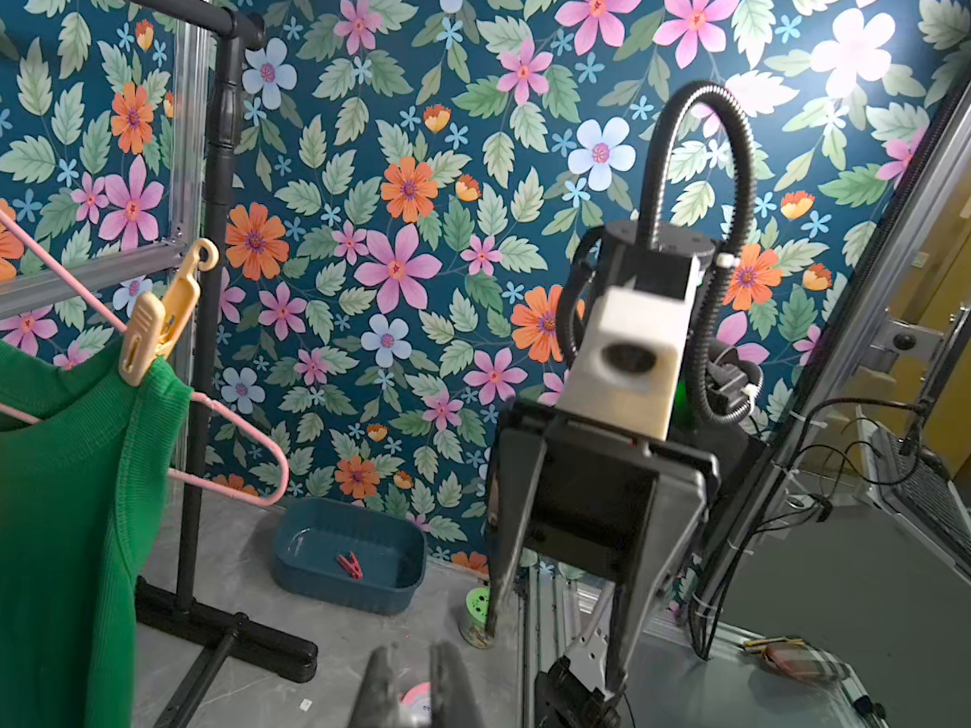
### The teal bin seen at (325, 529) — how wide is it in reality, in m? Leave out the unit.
0.173

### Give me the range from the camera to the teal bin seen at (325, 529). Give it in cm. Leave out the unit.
97.8

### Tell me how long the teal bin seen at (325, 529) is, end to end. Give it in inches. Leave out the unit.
10.3

